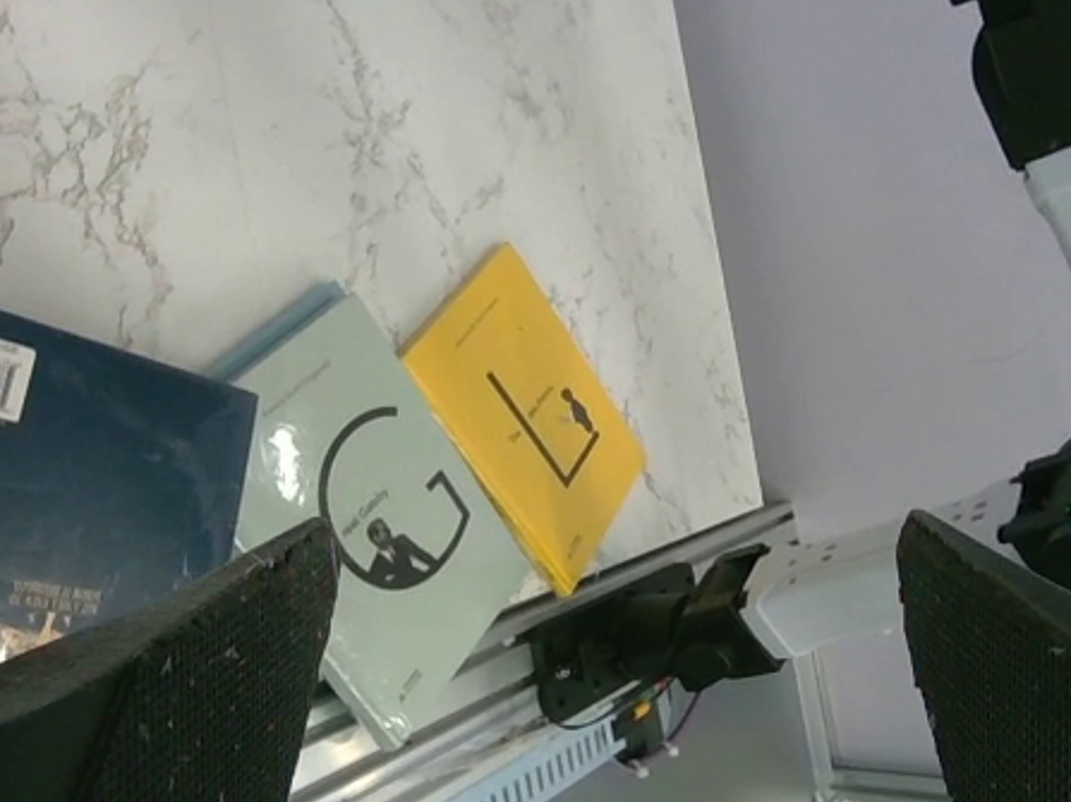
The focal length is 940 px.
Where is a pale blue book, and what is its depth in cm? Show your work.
Location: (351, 446)
Edge pixels: (259, 357), (458, 668)
Apparent size = √((458 - 259)² + (668 - 357)²) = 369 px
Actual size ≈ 21.7 cm
Distance from the camera = focal length · actual size / apparent size = 940 · 21.7 / 369 = 55.3 cm
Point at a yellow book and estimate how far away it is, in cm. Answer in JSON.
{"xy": [499, 367], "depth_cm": 65.4}
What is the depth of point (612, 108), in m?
0.830
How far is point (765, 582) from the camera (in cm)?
61.8
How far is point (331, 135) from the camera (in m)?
0.588
